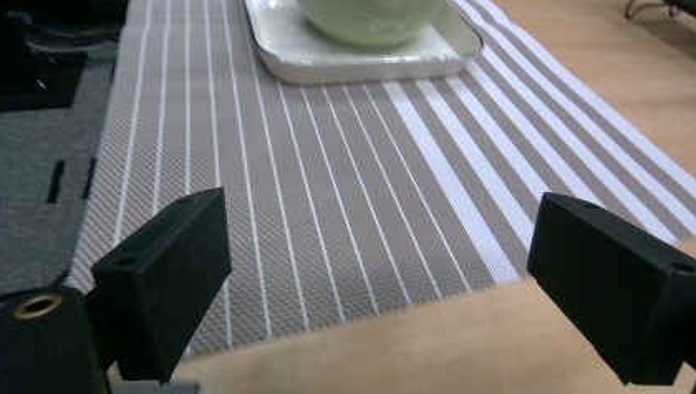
Query: What is the depth value of point (x=335, y=179)?
Result: 17.0 cm, roughly.
Query: Straight-line distance, point (x=191, y=30) to point (x=435, y=177)?
Result: They're about 19.3 cm apart.
Query: Can you tell how far point (x=435, y=177) is from the camera?
Result: It's 17.8 cm away.
Query: Need depth of point (x=191, y=30) from the camera.
Result: Approximately 24.2 cm.
